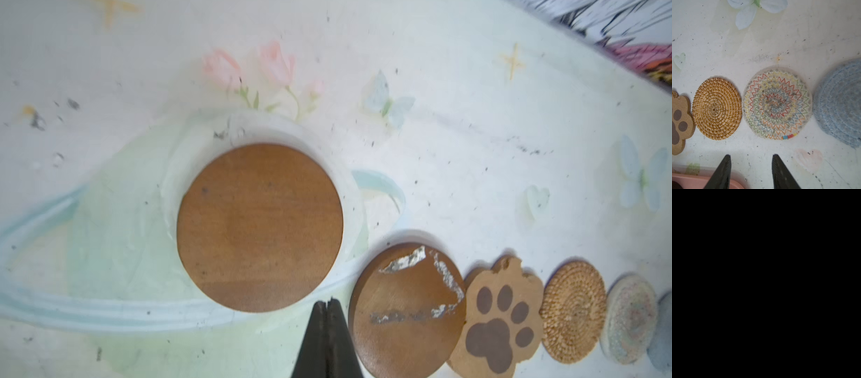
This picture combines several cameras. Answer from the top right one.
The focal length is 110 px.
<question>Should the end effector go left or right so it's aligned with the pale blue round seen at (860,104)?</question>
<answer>right</answer>
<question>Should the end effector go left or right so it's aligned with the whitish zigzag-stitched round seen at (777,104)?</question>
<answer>right</answer>
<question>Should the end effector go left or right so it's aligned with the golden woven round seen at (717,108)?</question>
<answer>left</answer>
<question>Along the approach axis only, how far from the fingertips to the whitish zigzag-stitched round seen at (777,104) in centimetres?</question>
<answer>7.7 centimetres</answer>
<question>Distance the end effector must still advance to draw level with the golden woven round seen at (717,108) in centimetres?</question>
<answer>10.5 centimetres</answer>
